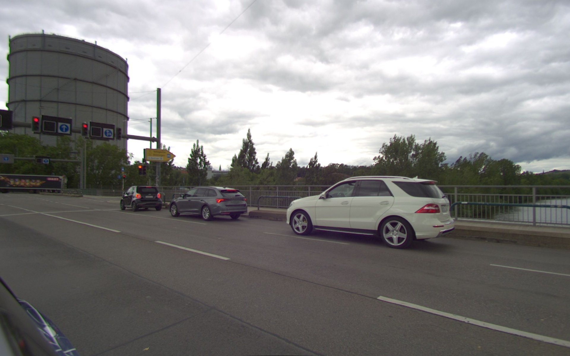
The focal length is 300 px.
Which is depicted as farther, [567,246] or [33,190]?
[33,190]

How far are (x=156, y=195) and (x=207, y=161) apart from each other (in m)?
19.1

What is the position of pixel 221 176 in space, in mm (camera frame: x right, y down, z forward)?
(-5203, -67, 26318)

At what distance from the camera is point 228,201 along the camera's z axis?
1253cm

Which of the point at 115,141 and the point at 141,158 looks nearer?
the point at 115,141

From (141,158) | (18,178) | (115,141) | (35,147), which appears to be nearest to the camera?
(115,141)

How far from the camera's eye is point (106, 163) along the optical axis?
77.8 meters

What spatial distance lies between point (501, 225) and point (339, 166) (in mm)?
50168

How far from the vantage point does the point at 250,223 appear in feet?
40.1

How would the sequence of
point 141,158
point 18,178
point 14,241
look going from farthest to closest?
point 18,178 → point 141,158 → point 14,241

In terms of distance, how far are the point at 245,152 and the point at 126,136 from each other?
13.8m

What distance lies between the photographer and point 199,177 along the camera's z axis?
123 ft

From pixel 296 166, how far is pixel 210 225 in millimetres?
19400

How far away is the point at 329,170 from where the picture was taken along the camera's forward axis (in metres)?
59.5

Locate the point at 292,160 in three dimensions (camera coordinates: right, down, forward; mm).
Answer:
(1229, -1604, 29981)

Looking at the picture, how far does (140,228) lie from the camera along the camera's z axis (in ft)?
34.1

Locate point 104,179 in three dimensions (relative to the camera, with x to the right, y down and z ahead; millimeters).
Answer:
(-47143, 720, 79296)

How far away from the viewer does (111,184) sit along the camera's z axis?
7830 centimetres

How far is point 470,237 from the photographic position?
328 inches

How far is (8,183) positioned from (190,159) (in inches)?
2096

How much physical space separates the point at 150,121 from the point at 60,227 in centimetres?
3765

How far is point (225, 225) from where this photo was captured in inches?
442

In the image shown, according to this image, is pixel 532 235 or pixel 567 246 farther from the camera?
pixel 532 235
